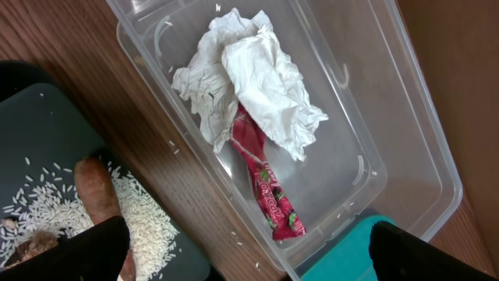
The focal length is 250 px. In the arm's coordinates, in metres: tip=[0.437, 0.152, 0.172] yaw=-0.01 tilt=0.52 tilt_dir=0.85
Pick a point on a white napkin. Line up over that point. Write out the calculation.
White napkin: pixel (239, 62)
Where the gripper would land: (191, 162)
Error right in the image ~ 0.035 m
Error up in the image ~ 0.091 m
Image right, in the arm's axes = (cos(yaw), sin(yaw)) = (cos(-0.01), sin(-0.01)) = (1.000, -0.010)
Image up, in the arm's axes = (-sin(yaw), cos(yaw)) = (0.010, 1.000)
Move = error right * image right + error up * image up = 0.035 * (1.000, -0.010) + 0.091 * (0.010, 1.000) = (0.036, 0.091) m
Goal = tip + move = (0.437, 0.152) + (0.036, 0.091) = (0.473, 0.243) m
Distance to move = sqrt(0.036**2 + 0.091**2) = 0.098 m
Already lined up (within 0.02 m)? 0.098 >= 0.02, so no
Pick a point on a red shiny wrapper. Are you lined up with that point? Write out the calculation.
Red shiny wrapper: pixel (248, 136)
Where the gripper would land: (191, 162)
Error right in the image ~ 0.050 m
Error up in the image ~ 0.027 m
Image right, in the arm's axes = (cos(yaw), sin(yaw)) = (cos(-0.01), sin(-0.01)) = (1.000, -0.010)
Image up, in the arm's axes = (-sin(yaw), cos(yaw)) = (0.010, 1.000)
Move = error right * image right + error up * image up = 0.050 * (1.000, -0.010) + 0.027 * (0.010, 1.000) = (0.050, 0.026) m
Goal = tip + move = (0.437, 0.152) + (0.050, 0.026) = (0.487, 0.178) m
Distance to move = sqrt(0.050**2 + 0.026**2) = 0.056 m
Lined up (within 0.02 m)? 0.056 >= 0.02, so no
